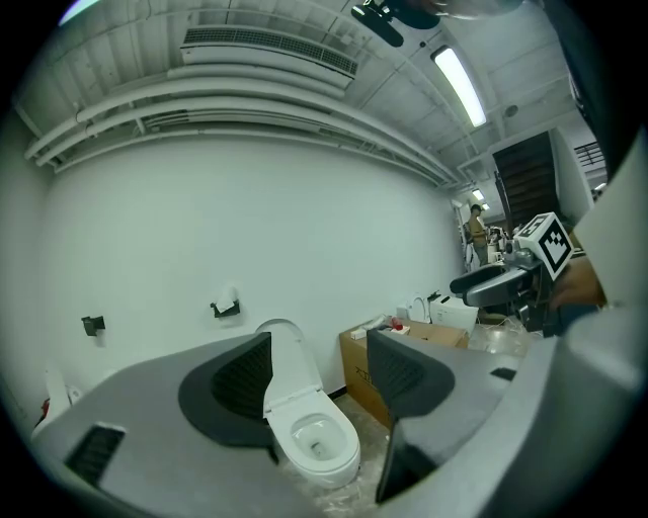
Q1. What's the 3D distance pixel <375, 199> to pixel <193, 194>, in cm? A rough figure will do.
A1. around 178 centimeters

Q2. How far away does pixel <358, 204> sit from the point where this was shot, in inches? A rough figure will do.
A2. around 61 inches

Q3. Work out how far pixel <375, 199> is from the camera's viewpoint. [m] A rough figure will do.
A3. around 1.69 meters

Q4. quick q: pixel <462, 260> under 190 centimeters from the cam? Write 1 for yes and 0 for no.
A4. 0

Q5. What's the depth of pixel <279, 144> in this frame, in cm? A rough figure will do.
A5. around 125 centimeters

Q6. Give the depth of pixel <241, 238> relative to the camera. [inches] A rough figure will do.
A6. around 40 inches

